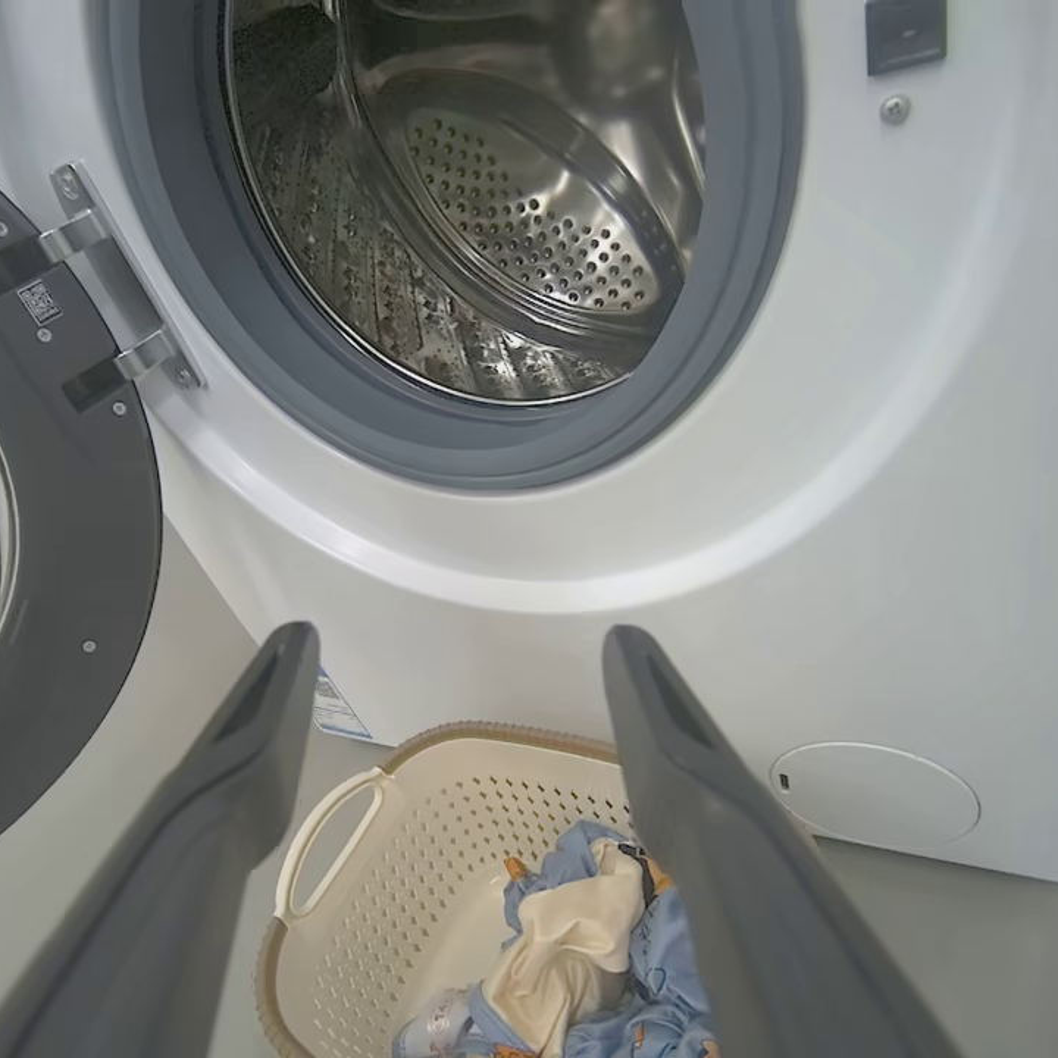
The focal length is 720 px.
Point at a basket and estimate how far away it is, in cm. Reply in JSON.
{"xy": [482, 788], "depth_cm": 50.3}
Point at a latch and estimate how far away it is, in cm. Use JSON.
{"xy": [84, 237], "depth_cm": 38.4}
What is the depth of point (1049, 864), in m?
0.376
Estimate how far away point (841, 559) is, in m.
0.308
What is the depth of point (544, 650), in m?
0.448
